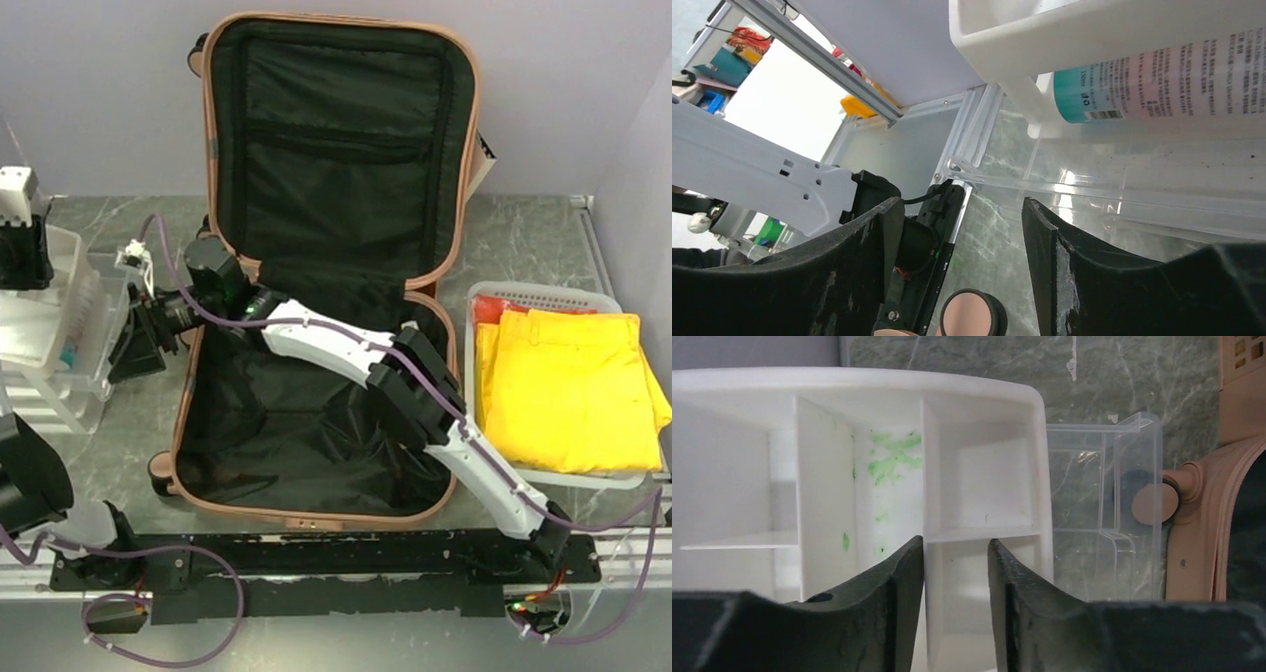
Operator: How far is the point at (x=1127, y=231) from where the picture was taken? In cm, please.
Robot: 28.2
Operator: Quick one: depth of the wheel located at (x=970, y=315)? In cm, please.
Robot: 27.8
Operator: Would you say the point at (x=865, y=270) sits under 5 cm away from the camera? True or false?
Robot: False
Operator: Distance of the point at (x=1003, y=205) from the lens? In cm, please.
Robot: 38.4
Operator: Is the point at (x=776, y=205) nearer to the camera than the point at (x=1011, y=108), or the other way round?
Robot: point at (x=776, y=205)
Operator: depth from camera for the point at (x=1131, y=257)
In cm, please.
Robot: 7.3
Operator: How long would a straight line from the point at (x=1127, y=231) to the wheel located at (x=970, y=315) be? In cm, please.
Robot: 16.5
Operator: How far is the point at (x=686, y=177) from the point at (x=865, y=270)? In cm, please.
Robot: 24.2
